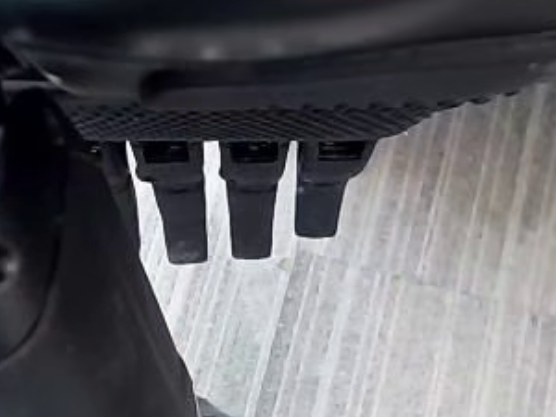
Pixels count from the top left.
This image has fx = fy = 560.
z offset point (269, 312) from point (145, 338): 47.2 centimeters.
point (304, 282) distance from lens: 58.2 centimeters.
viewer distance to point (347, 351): 57.2 centimeters.
